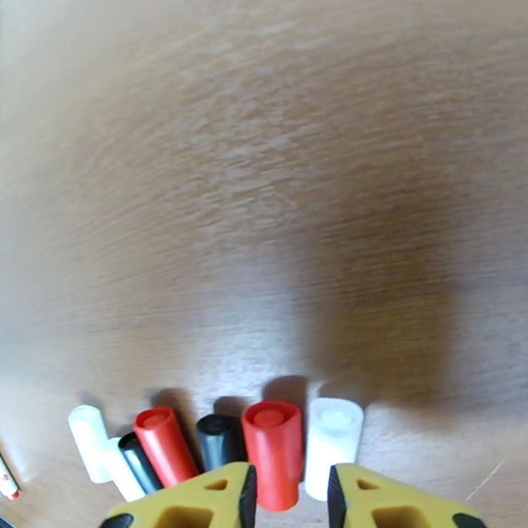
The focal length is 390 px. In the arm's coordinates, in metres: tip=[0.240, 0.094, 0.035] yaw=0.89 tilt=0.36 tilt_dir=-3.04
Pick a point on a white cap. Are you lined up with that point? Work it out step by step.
White cap: at (334, 446)
Where the gripper would land: (324, 434)
Offset right in the picture: about 0.004 m
Offset up in the picture: about -0.005 m
Picture right, in the arm's axes = (cos(yaw), sin(yaw)) = (cos(0.89), sin(0.89)) = (0.629, 0.777)
Picture up, in the arm's axes = (-sin(yaw), cos(yaw)) = (-0.777, 0.629)
Move = offset right * picture right + offset up * picture up = 0.004 * (0.629, 0.777) + (-0.005) * (-0.777, 0.629) = (0.006, 0.000) m
Goal = tip + move = (0.240, 0.094) + (0.006, 0.000) = (0.246, 0.094) m
Distance to move = sqrt(0.006^2 + 0.000^2) = 0.006 m
Lined up (within 0.02 m)? 0.006 < 0.02, so yes
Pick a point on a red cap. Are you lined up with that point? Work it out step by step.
Red cap: at (272, 452)
Where the gripper would land: (324, 434)
Offset right in the picture: about -0.015 m
Offset up in the picture: about -0.008 m
Picture right, in the arm's axes = (cos(yaw), sin(yaw)) = (cos(0.89), sin(0.89)) = (0.629, 0.777)
Picture up, in the arm's axes = (-sin(yaw), cos(yaw)) = (-0.777, 0.629)
Move = offset right * picture right + offset up * picture up = -0.015 * (0.629, 0.777) + (-0.008) * (-0.777, 0.629) = (-0.003, -0.017) m
Goal = tip + move = (0.240, 0.094) + (-0.003, -0.017) = (0.237, 0.077) m
Distance to move = sqrt((-0.003)^2 + (-0.017)^2) = 0.017 m
Lined up (within 0.02 m)? 0.017 < 0.02, so yes
